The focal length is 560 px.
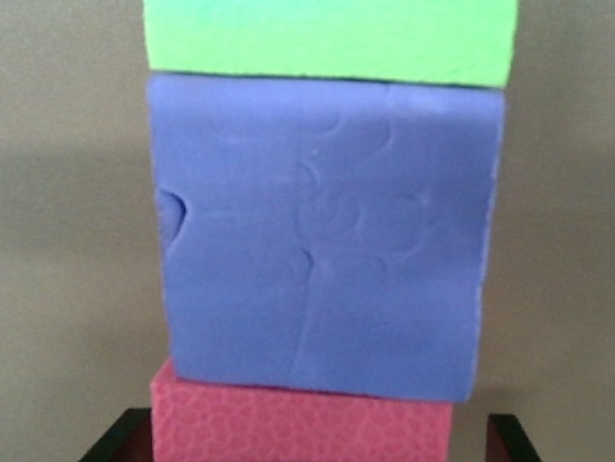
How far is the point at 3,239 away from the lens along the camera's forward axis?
6.78 inches

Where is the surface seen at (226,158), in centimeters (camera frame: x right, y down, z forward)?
(-1.4, -1.3, 10.0)

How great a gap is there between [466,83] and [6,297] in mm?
153

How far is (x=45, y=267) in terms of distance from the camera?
17.3 cm

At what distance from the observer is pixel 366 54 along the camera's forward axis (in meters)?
0.091

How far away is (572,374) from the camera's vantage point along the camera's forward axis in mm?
161

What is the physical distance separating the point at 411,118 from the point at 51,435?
16.7cm

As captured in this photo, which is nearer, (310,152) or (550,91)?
(310,152)

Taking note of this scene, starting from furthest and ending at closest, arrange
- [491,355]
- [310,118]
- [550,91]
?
[491,355]
[550,91]
[310,118]

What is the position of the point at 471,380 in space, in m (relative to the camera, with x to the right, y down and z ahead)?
(0.032, 0.029, 0.108)

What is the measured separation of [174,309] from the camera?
0.365 ft

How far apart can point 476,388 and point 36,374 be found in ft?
0.454

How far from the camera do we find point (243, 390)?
116mm

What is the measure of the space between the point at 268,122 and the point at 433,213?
0.107ft

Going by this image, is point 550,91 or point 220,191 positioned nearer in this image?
point 220,191

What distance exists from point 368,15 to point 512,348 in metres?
0.112

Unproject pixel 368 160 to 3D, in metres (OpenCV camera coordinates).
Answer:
(0.011, -0.012, 0.097)

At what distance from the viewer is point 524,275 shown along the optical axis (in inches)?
6.05

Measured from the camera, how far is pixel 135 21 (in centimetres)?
14.7

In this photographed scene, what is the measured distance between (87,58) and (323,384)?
10.5 cm

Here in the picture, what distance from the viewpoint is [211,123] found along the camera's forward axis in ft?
0.322

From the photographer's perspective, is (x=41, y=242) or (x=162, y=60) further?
(x=41, y=242)

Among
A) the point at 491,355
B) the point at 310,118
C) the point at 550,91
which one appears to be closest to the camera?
the point at 310,118
